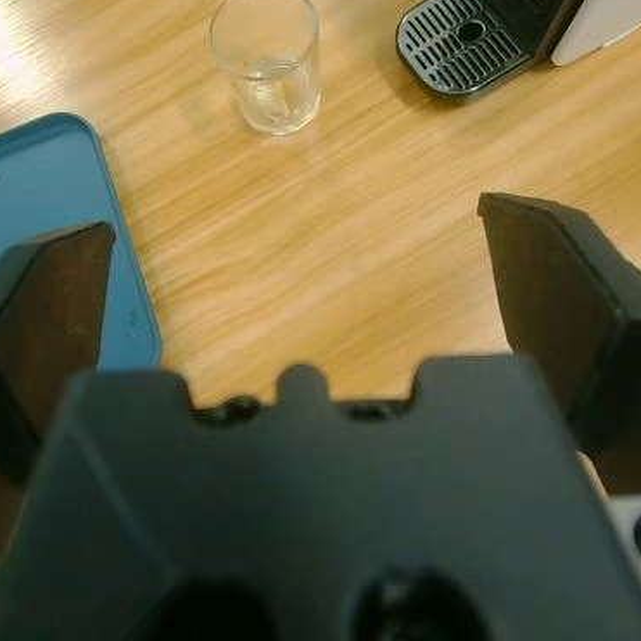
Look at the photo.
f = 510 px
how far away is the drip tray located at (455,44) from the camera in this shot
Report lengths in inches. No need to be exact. Approximately 15 inches.
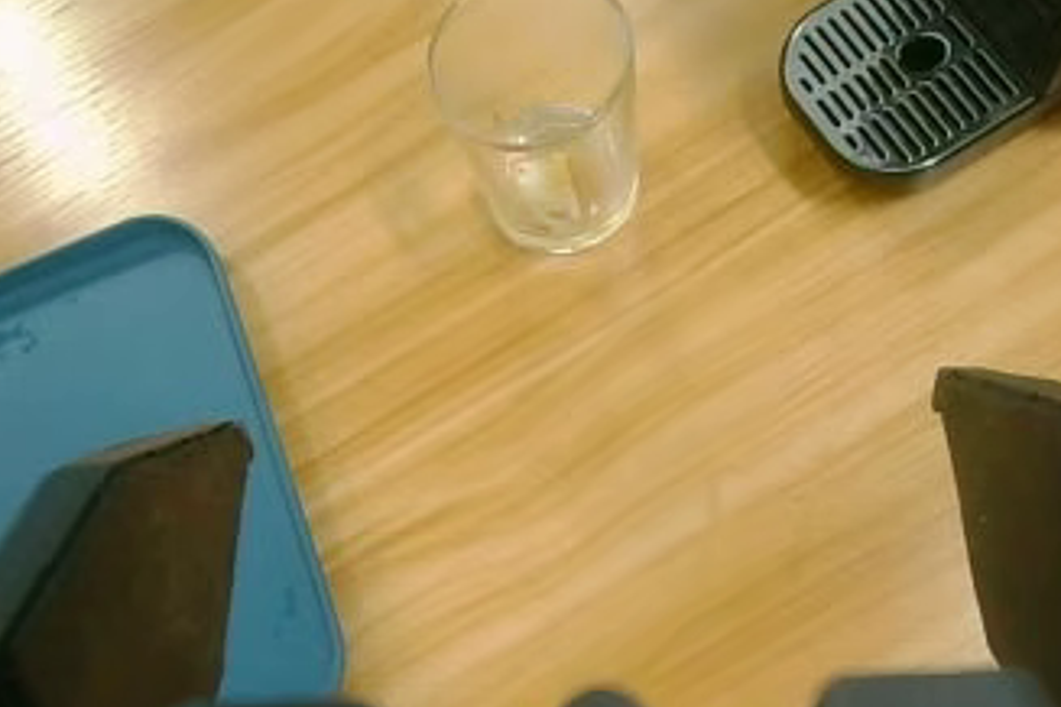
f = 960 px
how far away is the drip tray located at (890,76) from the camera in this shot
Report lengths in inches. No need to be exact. Approximately 15 inches.
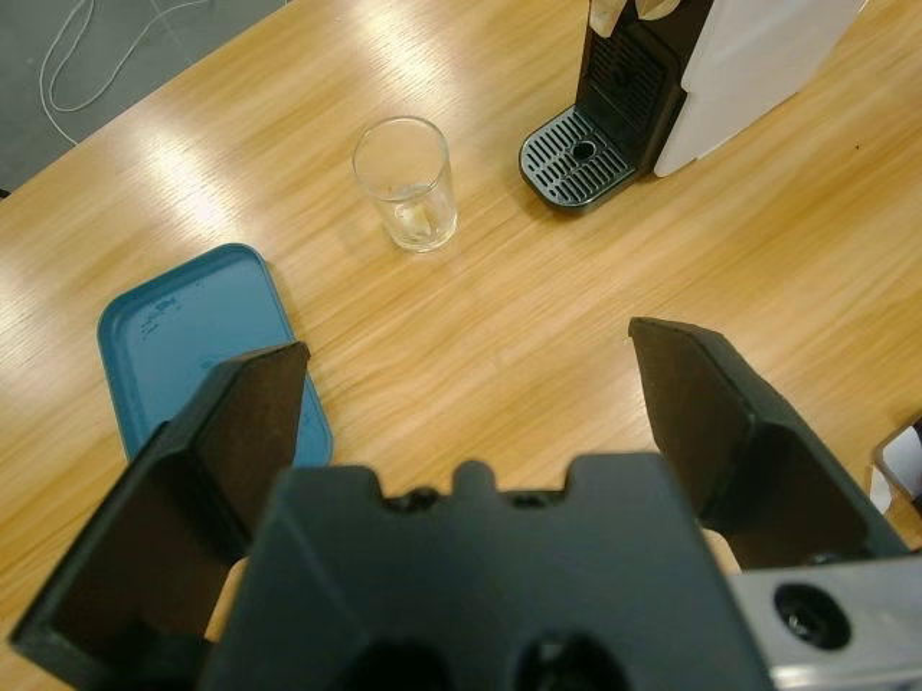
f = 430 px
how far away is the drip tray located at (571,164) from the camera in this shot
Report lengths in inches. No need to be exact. Approximately 14 inches.
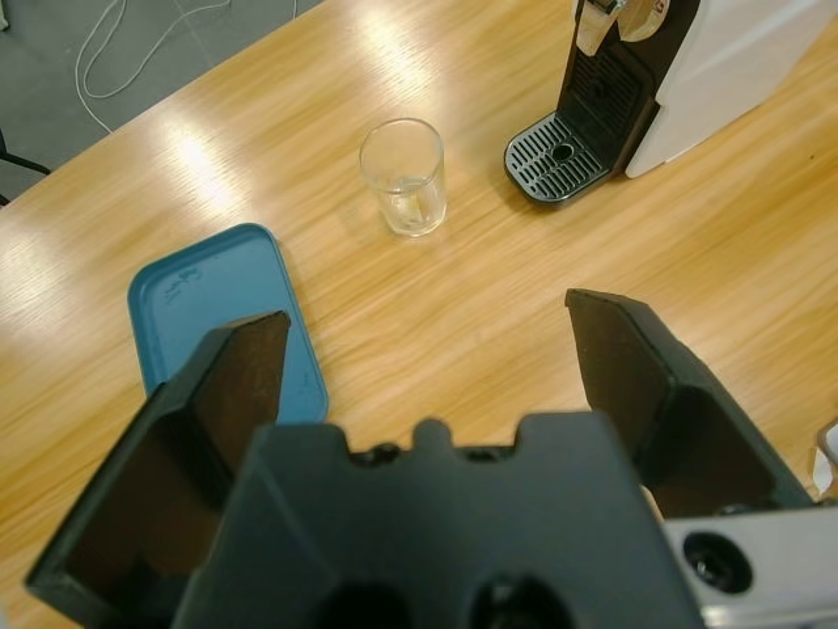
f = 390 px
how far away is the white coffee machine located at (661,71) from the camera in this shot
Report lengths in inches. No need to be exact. Approximately 10 inches.
